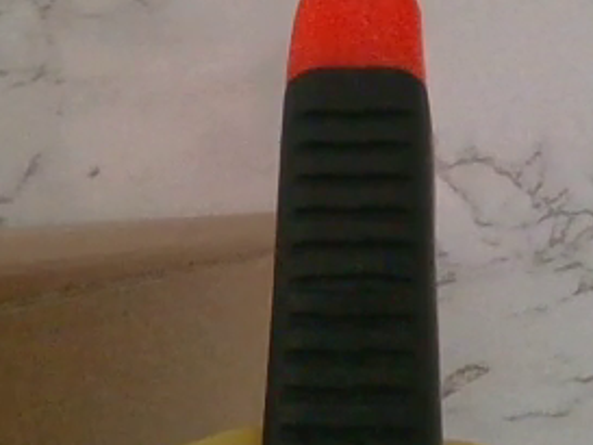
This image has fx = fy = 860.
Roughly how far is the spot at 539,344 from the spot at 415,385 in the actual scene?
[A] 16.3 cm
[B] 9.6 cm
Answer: [A] 16.3 cm
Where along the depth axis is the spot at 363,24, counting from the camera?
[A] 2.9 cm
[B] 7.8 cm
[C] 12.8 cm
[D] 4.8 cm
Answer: [B] 7.8 cm
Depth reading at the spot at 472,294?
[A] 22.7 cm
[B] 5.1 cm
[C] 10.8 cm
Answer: [A] 22.7 cm
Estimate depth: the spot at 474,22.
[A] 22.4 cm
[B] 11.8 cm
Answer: [A] 22.4 cm
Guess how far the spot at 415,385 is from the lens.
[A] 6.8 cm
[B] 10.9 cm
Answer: [A] 6.8 cm
